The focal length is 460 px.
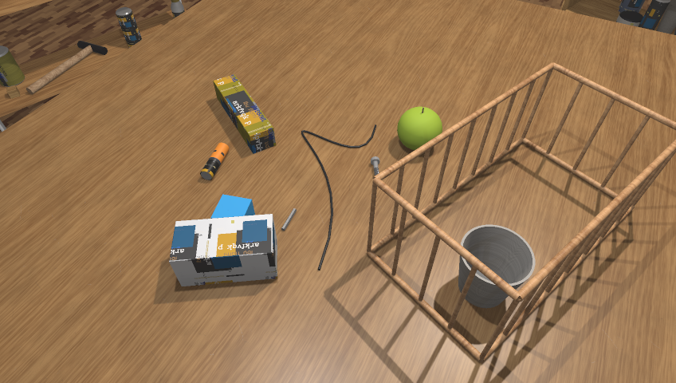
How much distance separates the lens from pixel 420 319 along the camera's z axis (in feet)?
1.924

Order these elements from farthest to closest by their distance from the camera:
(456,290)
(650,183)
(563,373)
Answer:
(650,183) → (456,290) → (563,373)

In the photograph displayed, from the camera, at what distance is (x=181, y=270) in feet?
1.930

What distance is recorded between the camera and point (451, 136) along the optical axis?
59.8 centimetres

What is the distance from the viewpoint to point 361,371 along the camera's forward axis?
1.782 feet

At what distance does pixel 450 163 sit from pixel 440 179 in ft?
0.398

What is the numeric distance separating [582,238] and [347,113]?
1.614 ft

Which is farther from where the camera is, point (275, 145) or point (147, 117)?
point (147, 117)

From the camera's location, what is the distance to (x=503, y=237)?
0.590 m

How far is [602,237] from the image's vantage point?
2.164 ft

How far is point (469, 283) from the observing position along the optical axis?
0.484m

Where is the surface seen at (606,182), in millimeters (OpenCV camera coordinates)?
(421, -14, 715)

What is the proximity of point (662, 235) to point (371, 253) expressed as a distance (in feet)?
1.428

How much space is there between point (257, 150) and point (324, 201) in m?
0.161

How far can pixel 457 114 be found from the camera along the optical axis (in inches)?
33.78

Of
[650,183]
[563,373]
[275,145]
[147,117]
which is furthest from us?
[147,117]

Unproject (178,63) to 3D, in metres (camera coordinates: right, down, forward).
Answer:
(-0.338, -0.272, 0.969)

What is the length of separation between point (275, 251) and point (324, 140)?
263mm

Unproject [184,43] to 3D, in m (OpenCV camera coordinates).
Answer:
(-0.344, -0.331, 1.021)

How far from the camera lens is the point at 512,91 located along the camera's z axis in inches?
25.30

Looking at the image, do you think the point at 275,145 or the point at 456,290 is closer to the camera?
the point at 456,290

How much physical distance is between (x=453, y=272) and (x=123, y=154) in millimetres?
581

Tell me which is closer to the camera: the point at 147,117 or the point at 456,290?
the point at 456,290
